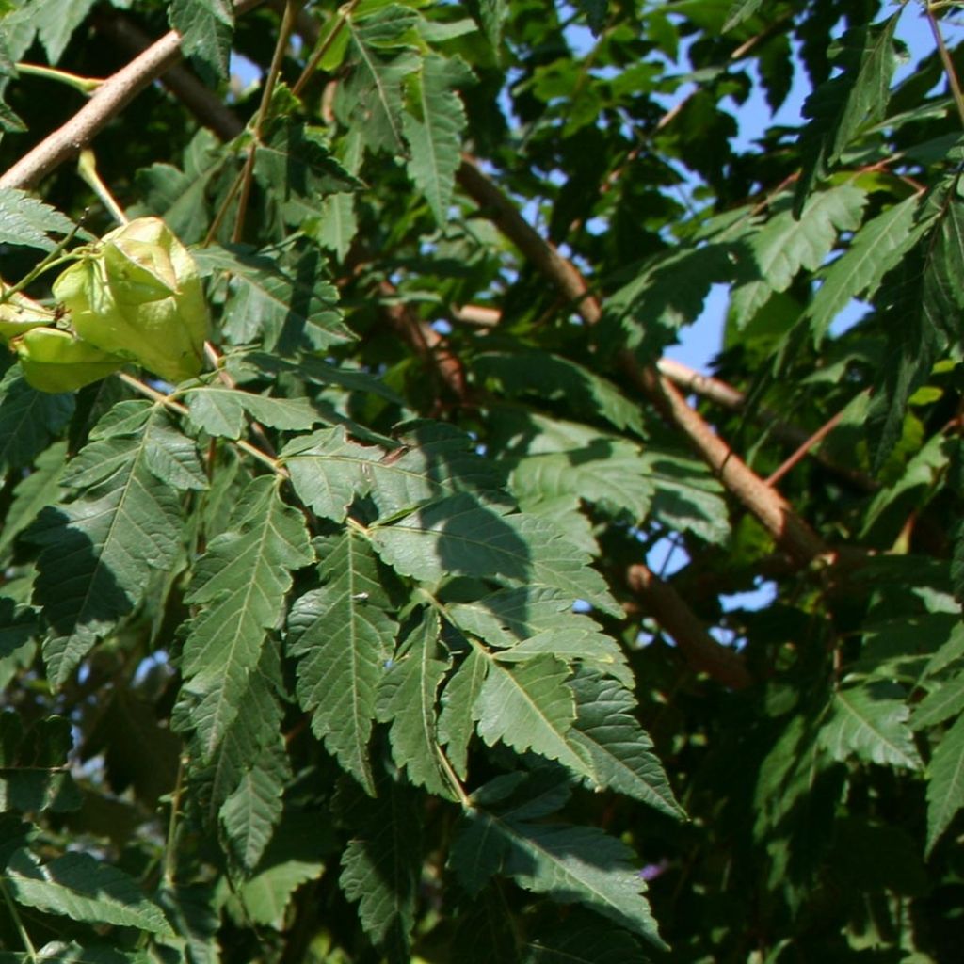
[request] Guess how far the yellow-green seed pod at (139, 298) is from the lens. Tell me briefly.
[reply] Roughly 23.2 inches from the viewpoint.
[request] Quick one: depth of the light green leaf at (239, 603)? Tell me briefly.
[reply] Roughly 22.5 inches from the viewpoint.
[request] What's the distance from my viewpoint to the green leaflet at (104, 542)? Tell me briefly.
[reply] 23.0 inches.
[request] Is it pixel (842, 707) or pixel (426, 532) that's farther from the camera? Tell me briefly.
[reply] I'd go with pixel (842, 707).
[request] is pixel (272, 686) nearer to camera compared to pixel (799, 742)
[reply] Yes
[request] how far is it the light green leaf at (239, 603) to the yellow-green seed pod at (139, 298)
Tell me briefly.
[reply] It comes to 3.5 inches.
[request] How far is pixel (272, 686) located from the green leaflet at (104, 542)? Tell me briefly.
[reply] The distance is about 2.4 inches.
